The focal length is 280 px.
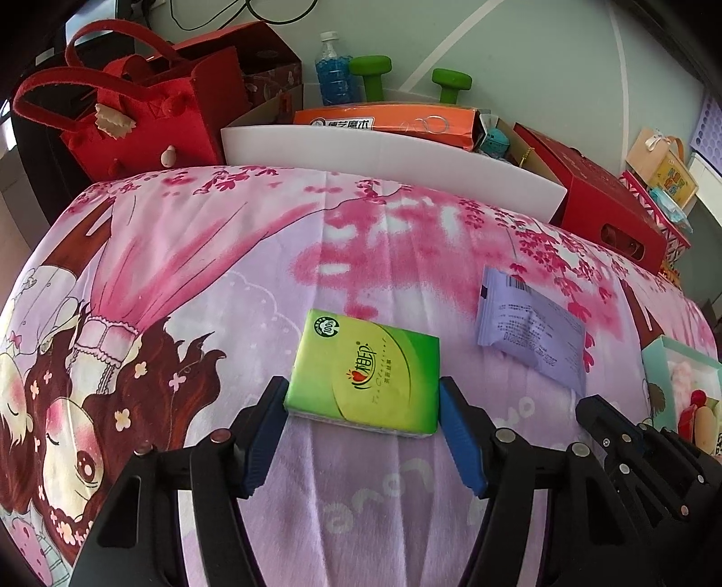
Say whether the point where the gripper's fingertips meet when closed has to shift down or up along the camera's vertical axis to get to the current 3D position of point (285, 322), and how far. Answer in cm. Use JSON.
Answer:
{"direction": "up", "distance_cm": 2.8}

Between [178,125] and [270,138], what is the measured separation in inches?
4.54

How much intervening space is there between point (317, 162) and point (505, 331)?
0.24 metres

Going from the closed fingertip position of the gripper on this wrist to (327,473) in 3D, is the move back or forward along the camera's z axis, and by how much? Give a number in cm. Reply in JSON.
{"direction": "back", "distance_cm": 2.6}

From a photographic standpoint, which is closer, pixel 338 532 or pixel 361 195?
pixel 338 532

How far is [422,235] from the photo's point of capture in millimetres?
197

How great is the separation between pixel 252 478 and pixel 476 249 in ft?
0.67

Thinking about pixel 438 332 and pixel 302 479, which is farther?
pixel 438 332

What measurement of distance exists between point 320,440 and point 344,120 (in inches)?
12.52

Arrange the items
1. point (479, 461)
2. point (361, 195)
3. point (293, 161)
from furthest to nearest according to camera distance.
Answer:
point (293, 161) > point (361, 195) > point (479, 461)

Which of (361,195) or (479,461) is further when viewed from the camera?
(361,195)

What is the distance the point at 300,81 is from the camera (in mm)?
397

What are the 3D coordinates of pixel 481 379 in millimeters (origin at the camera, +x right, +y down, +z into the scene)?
(67, 38, 138)

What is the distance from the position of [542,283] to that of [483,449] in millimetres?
174

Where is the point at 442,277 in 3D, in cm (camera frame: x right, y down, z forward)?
(5.4, -2.2, 17.6)

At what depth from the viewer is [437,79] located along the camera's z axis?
346mm

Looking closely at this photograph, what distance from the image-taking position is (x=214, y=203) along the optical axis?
0.668 ft

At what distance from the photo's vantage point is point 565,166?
0.911ft

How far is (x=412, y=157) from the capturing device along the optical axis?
245 millimetres

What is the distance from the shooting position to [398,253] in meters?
0.18

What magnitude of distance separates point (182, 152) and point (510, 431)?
39.1 cm

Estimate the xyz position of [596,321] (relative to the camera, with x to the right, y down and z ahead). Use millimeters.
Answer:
(200, 9, 171)

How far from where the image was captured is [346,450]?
0.366ft

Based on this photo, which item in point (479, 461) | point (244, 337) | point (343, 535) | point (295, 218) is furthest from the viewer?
point (295, 218)

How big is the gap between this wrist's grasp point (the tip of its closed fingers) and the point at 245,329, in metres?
0.07

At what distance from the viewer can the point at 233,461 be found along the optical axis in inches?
2.61

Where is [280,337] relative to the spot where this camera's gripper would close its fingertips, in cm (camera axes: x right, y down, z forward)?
(-4.1, -2.1, 1.0)
